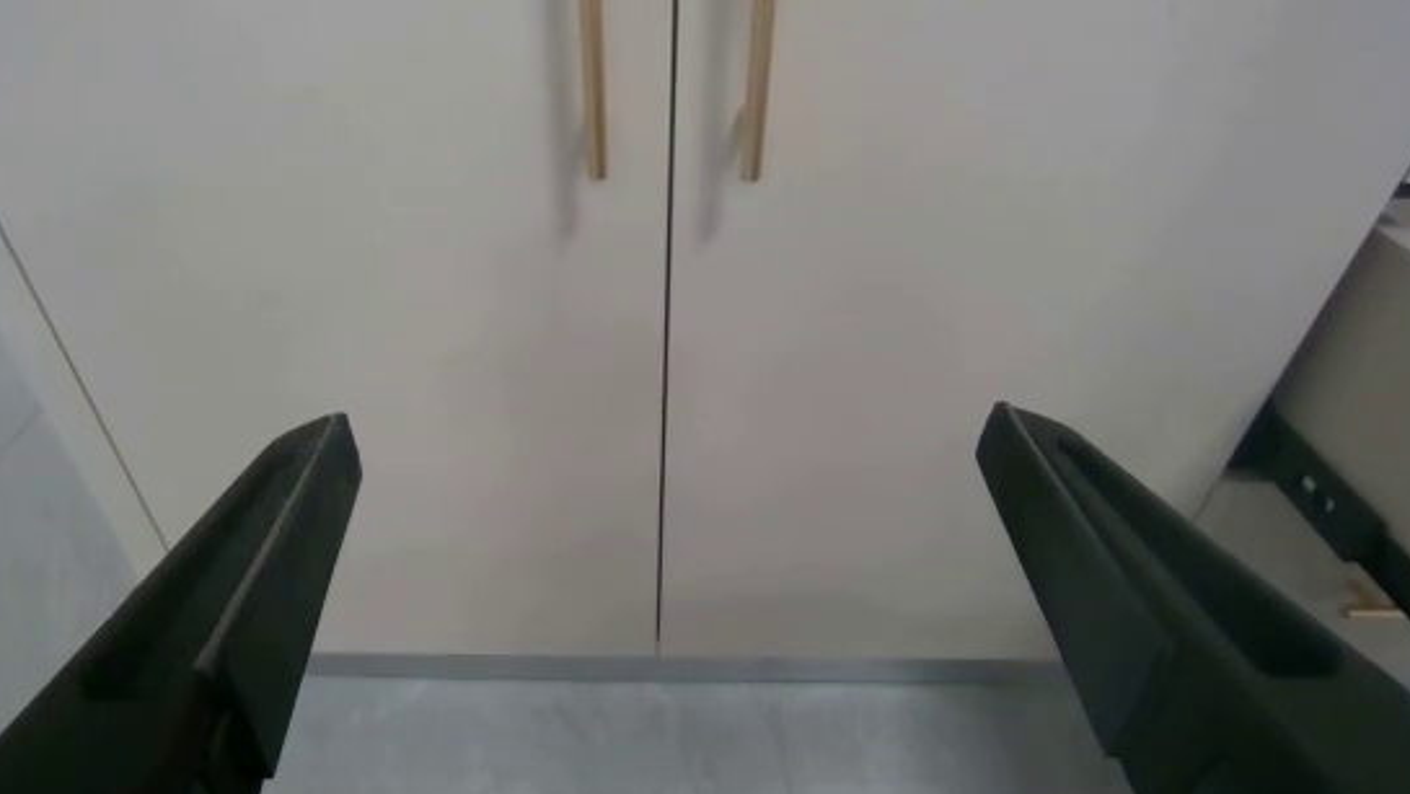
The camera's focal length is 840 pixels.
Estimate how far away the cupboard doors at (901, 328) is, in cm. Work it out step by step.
Real span ≈ 40.9 cm
Endpoints: (671, 328), (1305, 328)
Span in the image = 1305 − 671 = 634 px
Depth = focal length × real span / span in the image = 840 × 40.9 / 634 = 54.2 cm
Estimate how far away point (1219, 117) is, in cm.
44.1
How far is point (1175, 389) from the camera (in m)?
0.563
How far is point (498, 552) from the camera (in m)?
0.680
